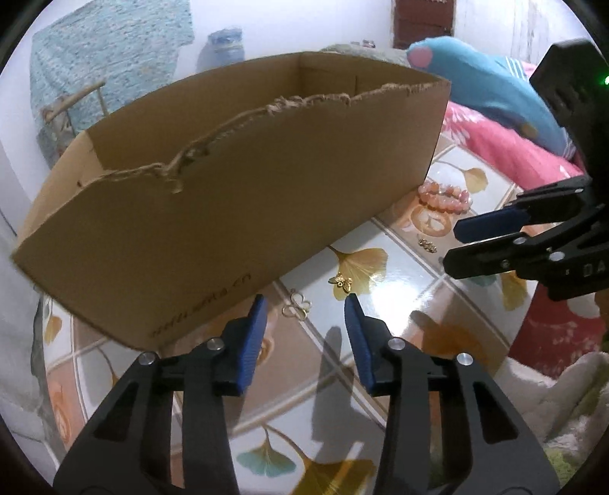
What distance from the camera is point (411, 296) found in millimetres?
144

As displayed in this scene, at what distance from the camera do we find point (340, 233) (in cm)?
17.2

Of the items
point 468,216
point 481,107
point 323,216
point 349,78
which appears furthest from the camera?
point 481,107

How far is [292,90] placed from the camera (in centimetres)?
27.8

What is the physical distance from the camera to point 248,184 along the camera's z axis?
0.295ft

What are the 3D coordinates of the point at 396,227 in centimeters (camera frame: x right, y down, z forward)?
(7.6, -1.6, 18.4)

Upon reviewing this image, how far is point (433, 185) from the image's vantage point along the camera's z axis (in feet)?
0.684

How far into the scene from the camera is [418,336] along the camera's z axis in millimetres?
126

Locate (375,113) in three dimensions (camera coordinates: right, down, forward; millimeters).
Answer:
(38, -71, 106)

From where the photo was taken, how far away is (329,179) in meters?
0.121

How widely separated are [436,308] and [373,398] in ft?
0.236

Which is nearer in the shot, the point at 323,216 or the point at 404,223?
the point at 323,216

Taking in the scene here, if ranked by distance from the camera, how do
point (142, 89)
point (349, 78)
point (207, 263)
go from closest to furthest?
point (207, 263)
point (349, 78)
point (142, 89)

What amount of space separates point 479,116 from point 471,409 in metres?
0.477

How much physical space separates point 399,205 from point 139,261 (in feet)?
0.656

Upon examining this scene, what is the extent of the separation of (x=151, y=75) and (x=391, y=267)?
74.48 inches

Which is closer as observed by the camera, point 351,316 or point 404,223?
point 351,316

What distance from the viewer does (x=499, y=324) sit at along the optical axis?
4.74 inches

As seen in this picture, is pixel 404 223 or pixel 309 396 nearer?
pixel 309 396

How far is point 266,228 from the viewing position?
0.116m

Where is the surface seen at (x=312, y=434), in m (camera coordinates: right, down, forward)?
(0.004, 0.099, 0.095)

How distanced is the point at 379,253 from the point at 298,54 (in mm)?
284

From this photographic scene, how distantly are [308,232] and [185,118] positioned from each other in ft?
0.712
